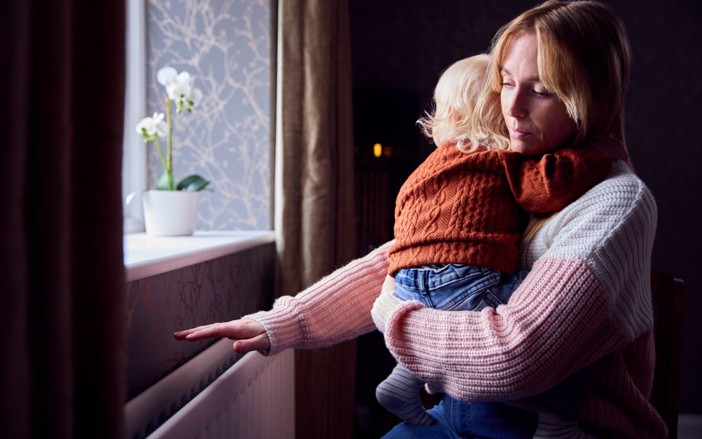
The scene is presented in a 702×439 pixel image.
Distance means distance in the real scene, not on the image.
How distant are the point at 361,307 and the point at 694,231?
2.76 metres

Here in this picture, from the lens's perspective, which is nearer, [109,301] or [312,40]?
[109,301]

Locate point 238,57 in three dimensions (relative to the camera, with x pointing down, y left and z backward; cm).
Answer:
(-56, 39, -183)

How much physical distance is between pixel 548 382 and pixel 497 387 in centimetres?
7

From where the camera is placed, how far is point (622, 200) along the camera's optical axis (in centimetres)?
78

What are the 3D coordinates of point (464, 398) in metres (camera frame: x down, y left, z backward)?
(0.26, -0.17, -0.77)

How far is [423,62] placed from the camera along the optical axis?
302cm

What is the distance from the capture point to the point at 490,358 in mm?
730

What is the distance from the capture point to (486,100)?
39.4 inches

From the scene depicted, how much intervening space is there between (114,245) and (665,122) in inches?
130

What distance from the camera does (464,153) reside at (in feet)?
3.11

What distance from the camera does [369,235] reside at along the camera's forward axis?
2.68 metres

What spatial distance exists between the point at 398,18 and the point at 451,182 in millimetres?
2377

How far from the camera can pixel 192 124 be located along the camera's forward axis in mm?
1802

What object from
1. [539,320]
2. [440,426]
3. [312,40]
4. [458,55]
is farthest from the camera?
[458,55]

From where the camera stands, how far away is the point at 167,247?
3.87ft

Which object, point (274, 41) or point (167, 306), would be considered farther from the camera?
point (274, 41)

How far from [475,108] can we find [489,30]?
88.2 inches

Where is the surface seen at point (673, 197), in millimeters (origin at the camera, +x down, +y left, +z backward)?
(-129, -1856, -3023)

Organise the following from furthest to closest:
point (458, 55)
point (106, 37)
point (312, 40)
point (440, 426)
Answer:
point (458, 55), point (312, 40), point (440, 426), point (106, 37)

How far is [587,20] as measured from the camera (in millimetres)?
839

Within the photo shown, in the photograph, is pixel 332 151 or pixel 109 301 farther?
pixel 332 151

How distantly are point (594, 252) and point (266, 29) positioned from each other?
4.83 ft
